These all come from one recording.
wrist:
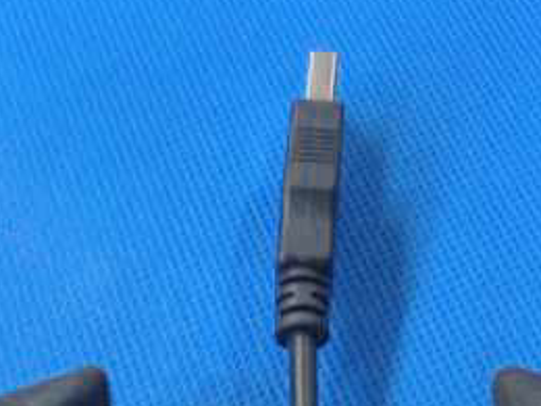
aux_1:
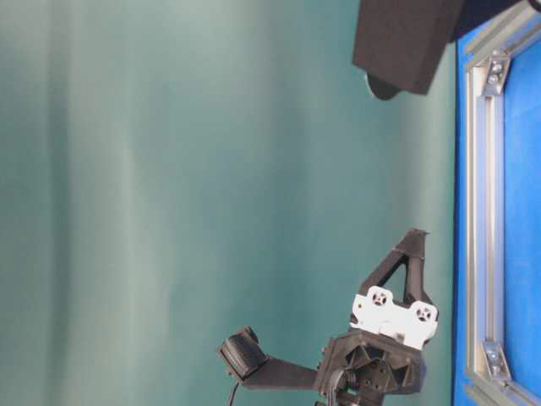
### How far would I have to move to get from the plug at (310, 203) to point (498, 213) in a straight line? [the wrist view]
About 0.034 metres

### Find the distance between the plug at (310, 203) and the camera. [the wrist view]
About 0.175 metres

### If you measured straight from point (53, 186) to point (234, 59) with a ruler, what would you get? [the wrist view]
About 0.036 metres

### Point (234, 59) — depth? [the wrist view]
About 0.218 metres

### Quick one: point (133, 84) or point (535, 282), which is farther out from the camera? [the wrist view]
Point (133, 84)

